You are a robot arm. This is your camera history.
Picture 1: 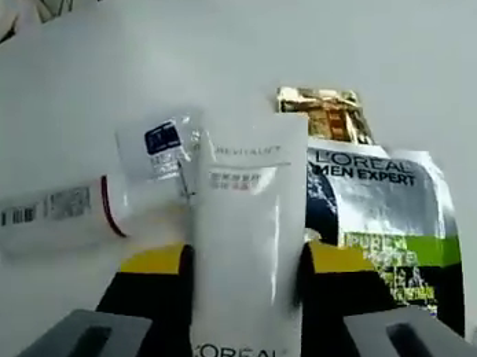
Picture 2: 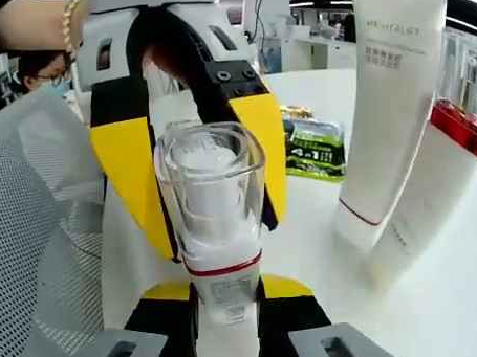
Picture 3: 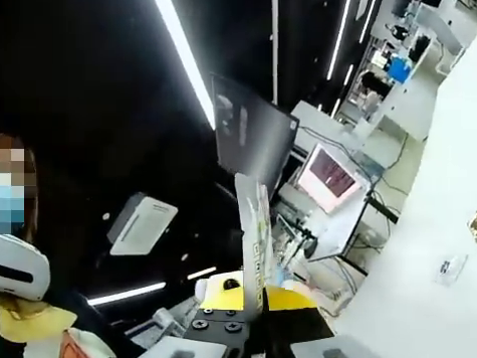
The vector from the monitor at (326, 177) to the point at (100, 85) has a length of 1984 mm.
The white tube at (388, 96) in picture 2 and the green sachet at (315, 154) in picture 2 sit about 176 mm from each other.
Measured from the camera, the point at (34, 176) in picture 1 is 170 mm away.
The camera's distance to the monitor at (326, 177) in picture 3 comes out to 780 mm.
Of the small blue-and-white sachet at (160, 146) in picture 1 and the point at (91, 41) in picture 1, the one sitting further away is the point at (91, 41) in picture 1.
